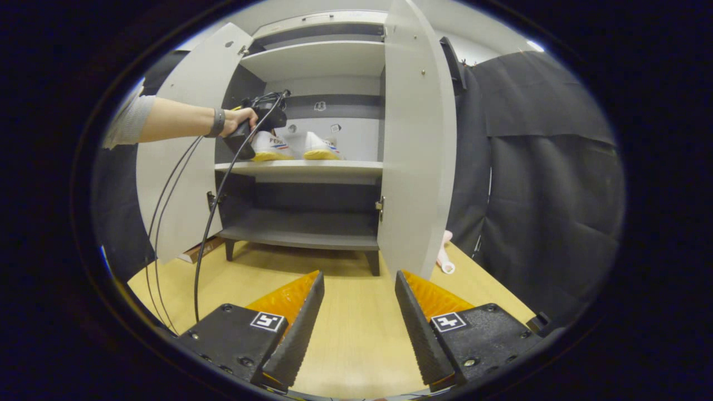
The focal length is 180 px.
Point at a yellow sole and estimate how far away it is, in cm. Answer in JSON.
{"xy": [315, 155], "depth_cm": 37.0}
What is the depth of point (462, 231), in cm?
98.6
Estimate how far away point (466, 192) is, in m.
0.913
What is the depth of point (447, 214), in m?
0.159
